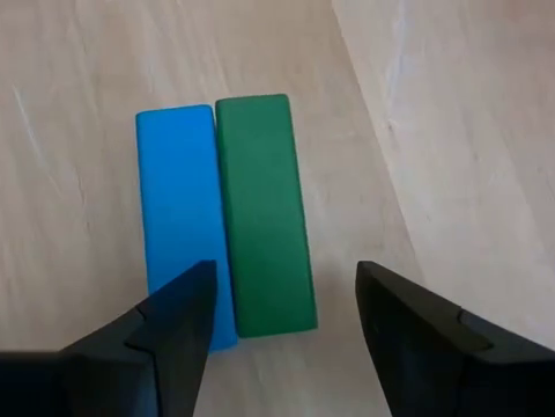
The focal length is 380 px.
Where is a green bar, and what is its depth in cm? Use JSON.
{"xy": [266, 214], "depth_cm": 10.6}
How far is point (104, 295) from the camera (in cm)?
11.9
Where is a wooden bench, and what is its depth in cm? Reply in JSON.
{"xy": [480, 139], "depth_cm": 13.4}
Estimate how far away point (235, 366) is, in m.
0.12
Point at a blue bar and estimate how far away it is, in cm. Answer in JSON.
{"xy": [182, 220], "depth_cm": 10.5}
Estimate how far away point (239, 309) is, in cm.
10.2
